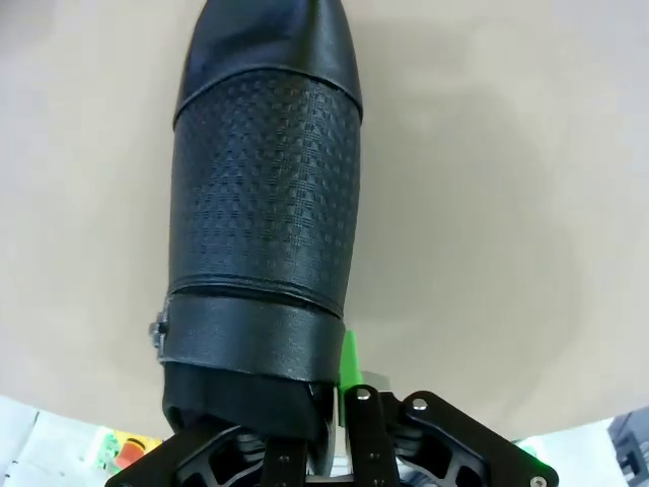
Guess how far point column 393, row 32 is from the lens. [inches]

It's roughly 5.9 inches from the lens.

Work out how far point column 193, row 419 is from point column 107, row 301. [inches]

6.7 inches

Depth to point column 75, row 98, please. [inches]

6.4 inches, roughly.

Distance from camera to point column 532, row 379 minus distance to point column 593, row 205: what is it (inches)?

Point column 532, row 379 is 2.4 inches farther back.

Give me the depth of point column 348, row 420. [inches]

Maybe 3.7 inches.

